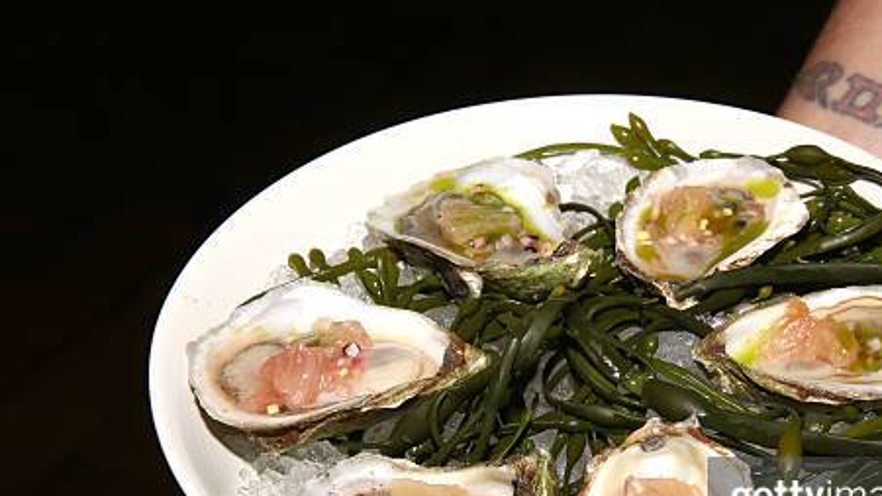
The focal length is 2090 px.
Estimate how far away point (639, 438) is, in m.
0.600
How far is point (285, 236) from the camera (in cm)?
67.2
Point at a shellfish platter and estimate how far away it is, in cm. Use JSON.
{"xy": [590, 371], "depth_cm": 62.7}
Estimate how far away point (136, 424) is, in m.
0.878
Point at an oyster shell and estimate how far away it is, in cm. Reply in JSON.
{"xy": [318, 363], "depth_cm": 63.0}
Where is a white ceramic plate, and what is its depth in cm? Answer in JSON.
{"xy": [338, 222], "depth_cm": 68.2}
